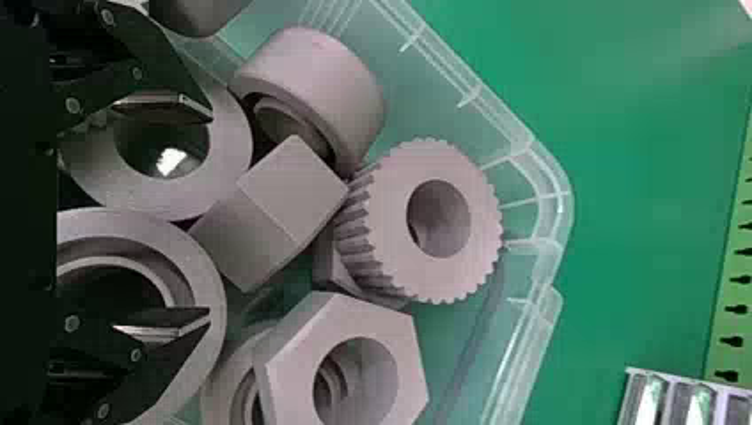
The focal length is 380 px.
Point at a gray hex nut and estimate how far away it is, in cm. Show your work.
Position in the image: (259, 225)
Edges: (238, 181), (302, 249)
Span in pixels = √((302 − 238)² + (249 − 181)²) = 93 px
Real span ≈ 4.9 cm
Distance = focal length × real span ÷ span in pixels = 380 × 4.9 ÷ 93 = 20.0 cm
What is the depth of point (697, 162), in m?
0.610
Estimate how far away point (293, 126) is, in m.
0.249
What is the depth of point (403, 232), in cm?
22.7
